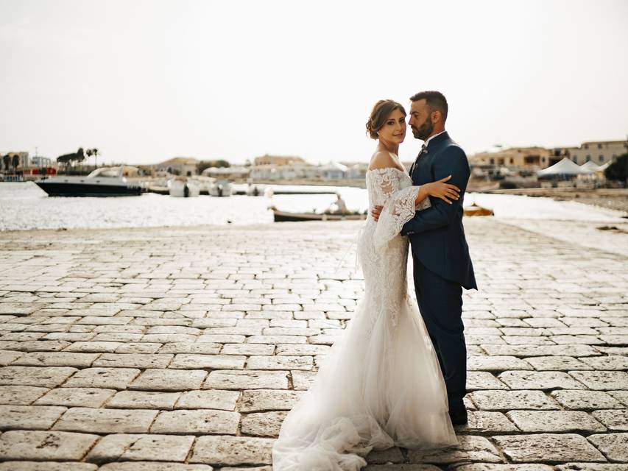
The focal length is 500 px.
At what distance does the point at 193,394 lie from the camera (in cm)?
304

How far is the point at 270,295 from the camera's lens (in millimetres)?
5825

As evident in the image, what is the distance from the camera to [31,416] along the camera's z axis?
2702 millimetres

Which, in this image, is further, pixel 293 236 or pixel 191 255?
pixel 293 236

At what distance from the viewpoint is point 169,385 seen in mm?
3183

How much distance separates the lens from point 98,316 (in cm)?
481

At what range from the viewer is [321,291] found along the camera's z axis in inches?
240

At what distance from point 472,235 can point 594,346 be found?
8.70 m

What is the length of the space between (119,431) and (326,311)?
9.04ft

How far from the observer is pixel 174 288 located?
6159mm

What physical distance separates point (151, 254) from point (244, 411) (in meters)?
6.86

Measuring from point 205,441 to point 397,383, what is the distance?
40.8 inches

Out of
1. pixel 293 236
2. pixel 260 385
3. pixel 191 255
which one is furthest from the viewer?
pixel 293 236

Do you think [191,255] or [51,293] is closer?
[51,293]

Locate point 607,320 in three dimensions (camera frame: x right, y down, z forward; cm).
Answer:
(281, 81, 473)

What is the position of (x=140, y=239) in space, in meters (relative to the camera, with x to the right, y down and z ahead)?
(-4.08, 0.10, 11.75)

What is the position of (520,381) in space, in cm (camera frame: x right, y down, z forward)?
(137, 97, 328)

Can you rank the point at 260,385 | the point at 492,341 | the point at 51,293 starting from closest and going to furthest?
the point at 260,385
the point at 492,341
the point at 51,293

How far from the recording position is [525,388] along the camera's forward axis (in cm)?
316

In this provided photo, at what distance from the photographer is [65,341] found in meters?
4.02

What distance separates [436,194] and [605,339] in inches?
104

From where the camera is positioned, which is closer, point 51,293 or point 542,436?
point 542,436

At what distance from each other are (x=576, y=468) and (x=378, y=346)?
105 centimetres
